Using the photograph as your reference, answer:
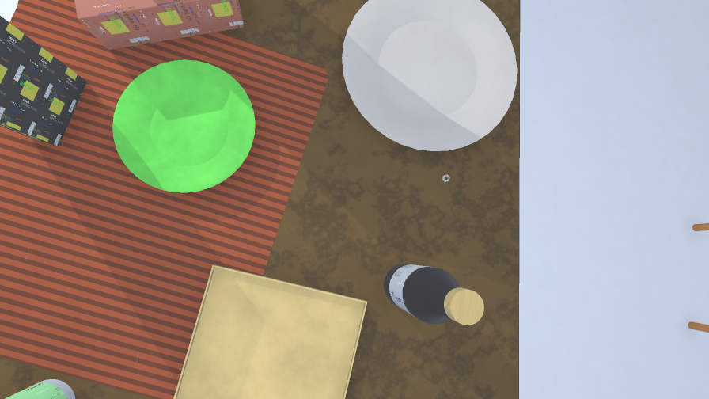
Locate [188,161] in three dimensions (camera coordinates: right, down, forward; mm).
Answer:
(-229, -53, 558)

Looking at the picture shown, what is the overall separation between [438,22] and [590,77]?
4.346 feet

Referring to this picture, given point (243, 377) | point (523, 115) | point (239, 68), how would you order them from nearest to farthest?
point (243, 377)
point (239, 68)
point (523, 115)

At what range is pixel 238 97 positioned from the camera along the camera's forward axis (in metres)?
0.56

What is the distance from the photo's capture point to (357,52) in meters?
0.59

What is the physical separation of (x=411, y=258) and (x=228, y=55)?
396 mm

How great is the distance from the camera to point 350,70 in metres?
0.59

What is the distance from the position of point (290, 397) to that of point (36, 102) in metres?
0.48

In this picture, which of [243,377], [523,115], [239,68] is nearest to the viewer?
[243,377]

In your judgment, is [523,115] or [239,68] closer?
[239,68]

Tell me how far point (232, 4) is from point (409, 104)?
0.28 m

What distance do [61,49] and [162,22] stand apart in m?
0.16

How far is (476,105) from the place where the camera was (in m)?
0.61

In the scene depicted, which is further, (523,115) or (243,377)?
(523,115)

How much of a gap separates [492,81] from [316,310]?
0.43 meters

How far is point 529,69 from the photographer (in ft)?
5.29

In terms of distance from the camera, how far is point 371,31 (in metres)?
0.60

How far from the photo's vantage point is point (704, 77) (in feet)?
5.57

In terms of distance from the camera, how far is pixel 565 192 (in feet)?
5.13

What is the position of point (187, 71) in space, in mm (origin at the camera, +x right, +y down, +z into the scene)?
(-232, -177, 561)

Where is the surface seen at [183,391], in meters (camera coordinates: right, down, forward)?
(-0.220, 0.248, 0.522)

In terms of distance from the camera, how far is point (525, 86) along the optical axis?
63.08 inches
